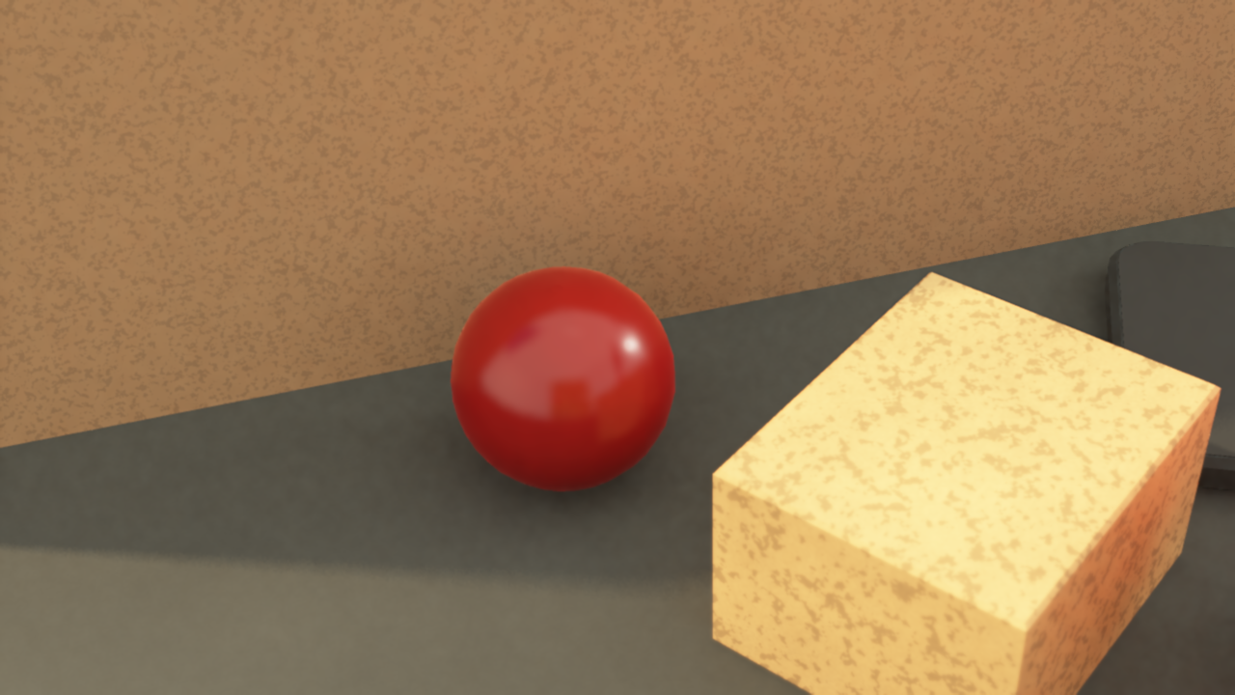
How far is the ball at (562, 378) from the box at (957, 505)?

7.6 cm

Taking 20 cm as the threshold, is pixel (489, 321) beyond it from the camera? Write 1 for yes and 0 for no.

1

Camera-to-box at (957, 505) range?

27.0 cm

Between pixel (975, 375) and pixel (459, 262), how far is it?

11.3 cm

Can you tell how far pixel (975, 375) is from the camera?

29.5 cm

what's the real distance pixel (126, 302) to pixel (419, 672)

9.8 cm

What's the camera's distance to the ball at (562, 378)?

30.7 cm

If I'm looking through this camera, how far away is pixel (419, 672)?

30.1 cm

